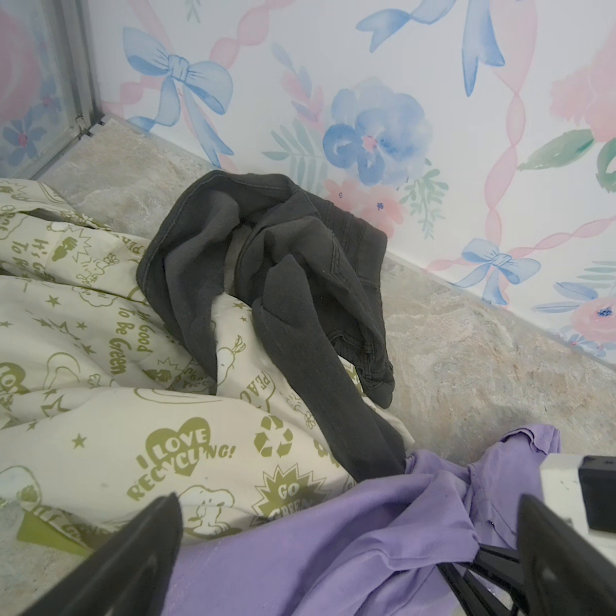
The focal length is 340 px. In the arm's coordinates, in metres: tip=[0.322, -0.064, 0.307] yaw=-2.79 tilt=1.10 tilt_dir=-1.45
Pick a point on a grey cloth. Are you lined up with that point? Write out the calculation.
Grey cloth: at (288, 299)
Going straight down, the gripper lands at: (237, 540)
Gap right in the picture: about 0.016 m
Gap up in the picture: about 0.176 m
Picture right, in the arm's axes = (cos(yaw), sin(yaw)) = (cos(-2.79), sin(-2.79)) = (-0.939, -0.344)
Picture up, in the arm's axes = (-sin(yaw), cos(yaw)) = (0.344, -0.939)
Move = gap right * picture right + gap up * picture up = 0.016 * (-0.939, -0.344) + 0.176 * (0.344, -0.939) = (0.046, -0.171) m
Target = tip + move = (0.322, -0.064) + (0.046, -0.171) = (0.368, -0.235) m
Length of the move = sqrt(0.046^2 + (-0.171)^2) = 0.177 m
Lined up (within 0.02 m)? 0.177 >= 0.02, so no
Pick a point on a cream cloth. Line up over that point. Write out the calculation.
Cream cloth: at (46, 373)
Going straight down, the gripper lands at: (237, 540)
Gap right in the picture: about -0.139 m
Gap up in the picture: about 0.091 m
Picture right, in the arm's axes = (cos(yaw), sin(yaw)) = (cos(-2.79), sin(-2.79)) = (-0.939, -0.344)
Picture up, in the arm's axes = (-sin(yaw), cos(yaw)) = (0.344, -0.939)
Move = gap right * picture right + gap up * picture up = -0.139 * (-0.939, -0.344) + 0.091 * (0.344, -0.939) = (0.162, -0.038) m
Target = tip + move = (0.322, -0.064) + (0.162, -0.038) = (0.484, -0.102) m
Length of the move = sqrt(0.162^2 + (-0.038)^2) = 0.166 m
Lined up to begin with (within 0.02 m)? 0.166 >= 0.02, so no
